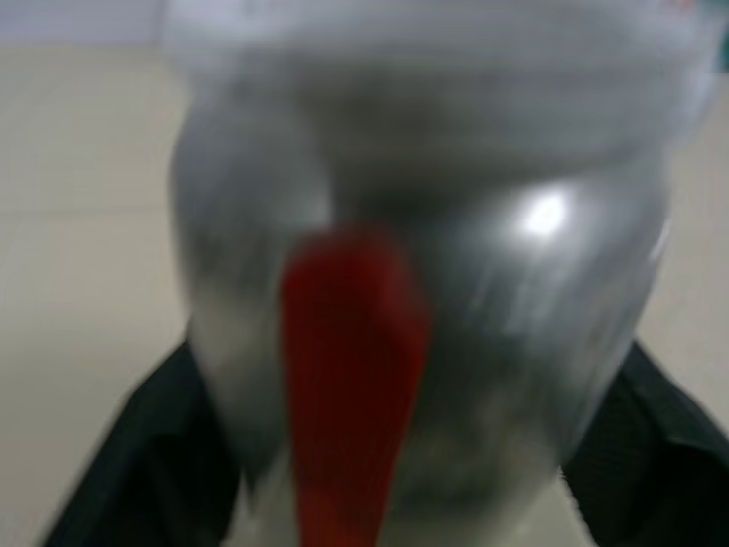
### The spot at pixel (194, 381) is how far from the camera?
Approximately 66 millimetres.

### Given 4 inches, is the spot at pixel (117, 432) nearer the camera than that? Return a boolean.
True

